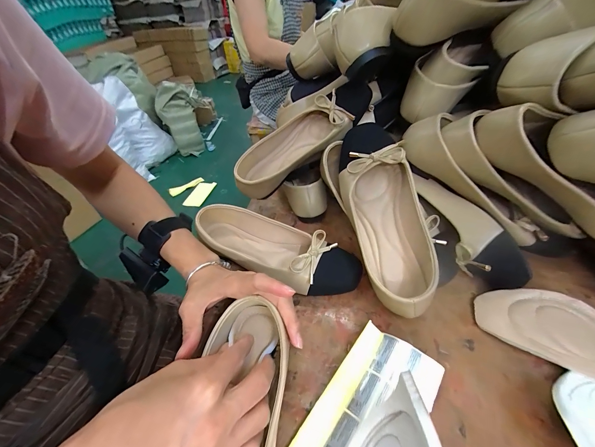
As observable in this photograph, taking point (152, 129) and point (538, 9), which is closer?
point (538, 9)

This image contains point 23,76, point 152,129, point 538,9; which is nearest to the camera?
point 23,76

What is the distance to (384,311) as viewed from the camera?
0.30 meters

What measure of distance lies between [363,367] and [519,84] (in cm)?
32.2

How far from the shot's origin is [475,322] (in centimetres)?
29.0

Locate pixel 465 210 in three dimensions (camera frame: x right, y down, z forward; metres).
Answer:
(0.212, -0.017, 0.320)

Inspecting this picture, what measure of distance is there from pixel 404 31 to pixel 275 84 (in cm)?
77.5

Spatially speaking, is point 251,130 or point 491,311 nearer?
point 491,311

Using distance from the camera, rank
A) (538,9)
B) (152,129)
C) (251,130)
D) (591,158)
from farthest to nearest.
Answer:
(152,129)
(251,130)
(538,9)
(591,158)

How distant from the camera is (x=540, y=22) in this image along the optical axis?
258 mm

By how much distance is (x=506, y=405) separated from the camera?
0.23 meters

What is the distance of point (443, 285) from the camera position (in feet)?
1.07

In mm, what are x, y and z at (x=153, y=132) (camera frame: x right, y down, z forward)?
(-1089, -688, 1924)

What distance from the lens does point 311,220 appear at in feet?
1.41

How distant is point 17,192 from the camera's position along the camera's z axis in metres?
0.19

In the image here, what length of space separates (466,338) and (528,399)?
6.3 cm

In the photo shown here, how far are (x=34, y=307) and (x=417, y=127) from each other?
17.92 inches

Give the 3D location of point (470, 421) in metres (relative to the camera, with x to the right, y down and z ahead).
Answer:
(0.154, 0.175, 0.225)

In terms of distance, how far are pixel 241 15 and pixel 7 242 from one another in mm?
1009

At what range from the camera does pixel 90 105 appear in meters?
0.25

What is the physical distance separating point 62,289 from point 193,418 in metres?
0.22

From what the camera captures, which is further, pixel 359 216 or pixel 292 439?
pixel 359 216

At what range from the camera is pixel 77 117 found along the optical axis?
243 mm
